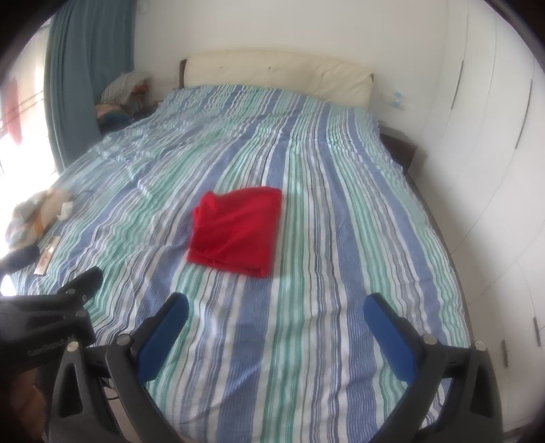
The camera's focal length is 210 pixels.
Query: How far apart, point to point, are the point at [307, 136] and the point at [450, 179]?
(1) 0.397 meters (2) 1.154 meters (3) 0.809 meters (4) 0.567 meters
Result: (2)
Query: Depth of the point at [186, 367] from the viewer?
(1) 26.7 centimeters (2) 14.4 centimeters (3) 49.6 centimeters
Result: (1)
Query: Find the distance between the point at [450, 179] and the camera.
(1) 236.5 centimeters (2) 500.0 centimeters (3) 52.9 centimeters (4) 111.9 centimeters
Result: (4)
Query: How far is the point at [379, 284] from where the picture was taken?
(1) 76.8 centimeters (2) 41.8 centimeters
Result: (2)
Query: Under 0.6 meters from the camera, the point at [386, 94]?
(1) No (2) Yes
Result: (1)
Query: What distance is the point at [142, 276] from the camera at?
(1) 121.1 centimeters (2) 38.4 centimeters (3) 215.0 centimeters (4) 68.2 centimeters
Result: (2)
